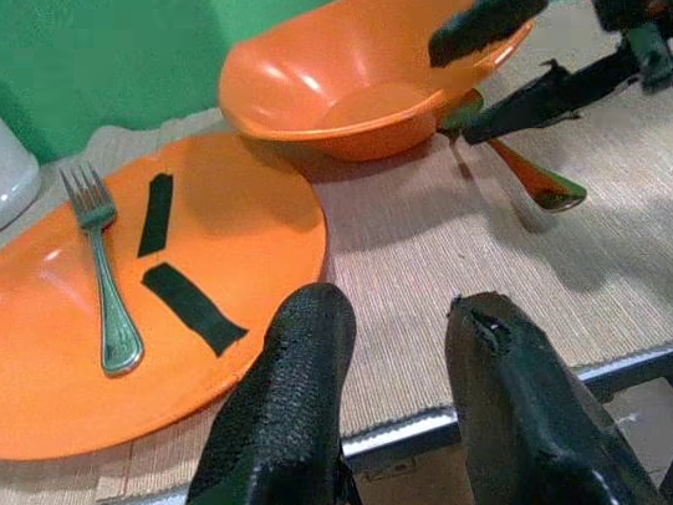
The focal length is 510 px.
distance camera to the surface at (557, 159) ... 28 cm
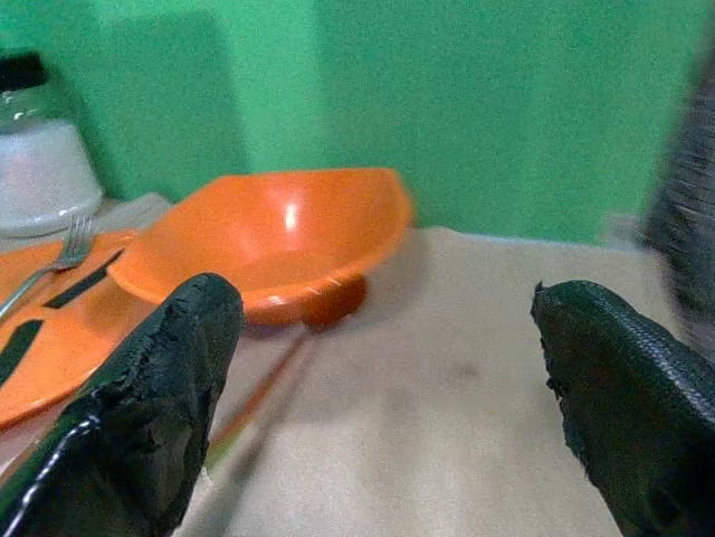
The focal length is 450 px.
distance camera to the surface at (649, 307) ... 29 cm
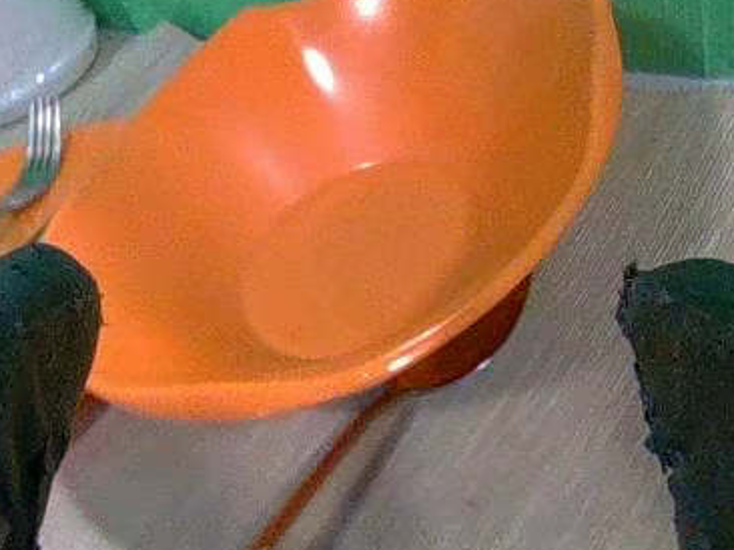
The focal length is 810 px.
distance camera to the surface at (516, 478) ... 21 cm
